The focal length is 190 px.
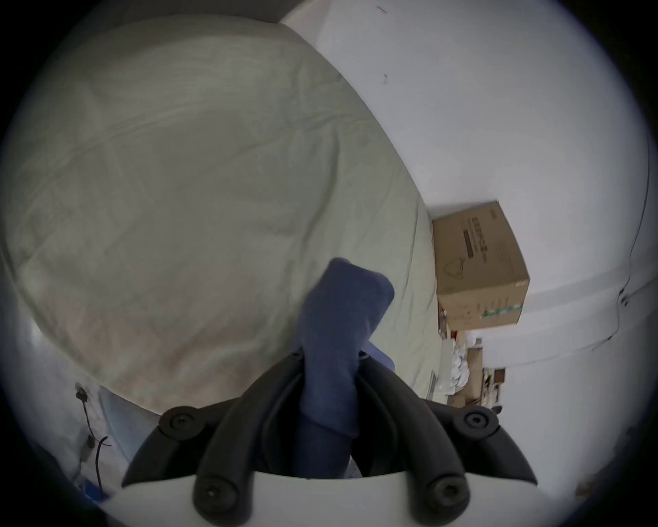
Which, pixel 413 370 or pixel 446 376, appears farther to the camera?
pixel 446 376

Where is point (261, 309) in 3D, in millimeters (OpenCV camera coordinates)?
(-81, 54, 220)

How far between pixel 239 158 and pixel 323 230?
17.6 cm

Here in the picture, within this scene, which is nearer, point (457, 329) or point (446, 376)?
point (446, 376)

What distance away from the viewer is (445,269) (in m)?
0.929

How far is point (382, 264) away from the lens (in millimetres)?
470

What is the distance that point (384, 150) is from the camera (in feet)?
2.326

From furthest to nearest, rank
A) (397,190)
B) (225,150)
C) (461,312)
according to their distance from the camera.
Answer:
(461,312) > (397,190) > (225,150)

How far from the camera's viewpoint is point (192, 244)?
17.5cm

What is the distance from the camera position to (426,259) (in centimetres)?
85.1

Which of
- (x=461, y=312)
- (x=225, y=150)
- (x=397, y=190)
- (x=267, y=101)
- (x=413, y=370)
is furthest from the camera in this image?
(x=461, y=312)

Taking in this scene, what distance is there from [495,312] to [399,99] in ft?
4.090

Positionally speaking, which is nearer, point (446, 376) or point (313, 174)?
point (313, 174)

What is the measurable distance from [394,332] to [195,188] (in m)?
0.506

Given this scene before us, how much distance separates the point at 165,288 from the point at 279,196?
194 mm

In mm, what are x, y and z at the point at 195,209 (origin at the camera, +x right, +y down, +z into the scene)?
(-150, -62, 180)

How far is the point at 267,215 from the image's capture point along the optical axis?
25.0cm

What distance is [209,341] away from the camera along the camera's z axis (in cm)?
16.8

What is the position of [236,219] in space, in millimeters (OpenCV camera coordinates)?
(-113, -55, 217)

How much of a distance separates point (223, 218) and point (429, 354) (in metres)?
0.867

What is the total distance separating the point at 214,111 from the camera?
194mm

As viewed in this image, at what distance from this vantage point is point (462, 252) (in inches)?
35.95

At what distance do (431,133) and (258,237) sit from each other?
1064mm
